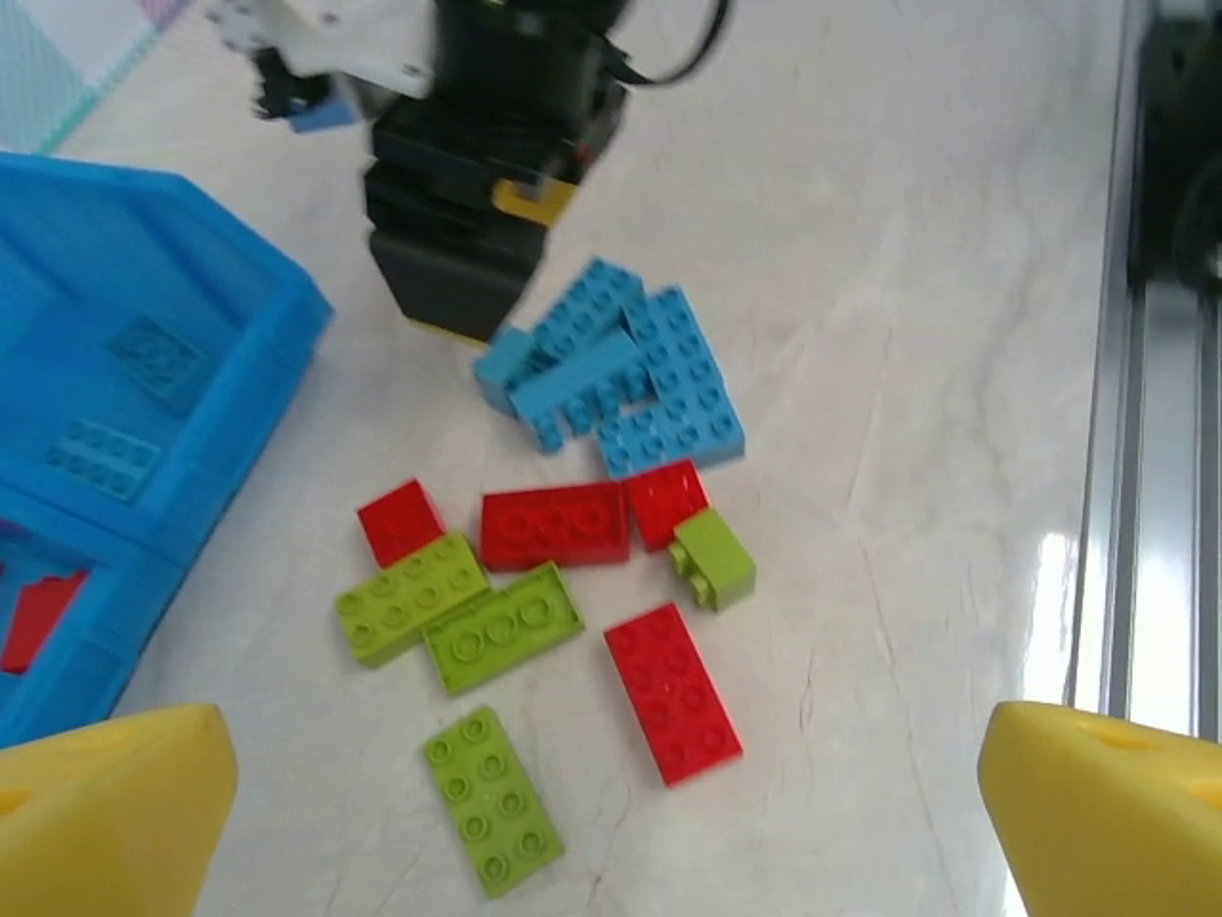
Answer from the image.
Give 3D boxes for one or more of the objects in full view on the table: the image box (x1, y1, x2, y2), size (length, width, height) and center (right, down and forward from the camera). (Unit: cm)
1. green toy brick: [668, 508, 756, 609], [3.3, 2.6, 3.2], [4.1, 4.6, 31.3] cm

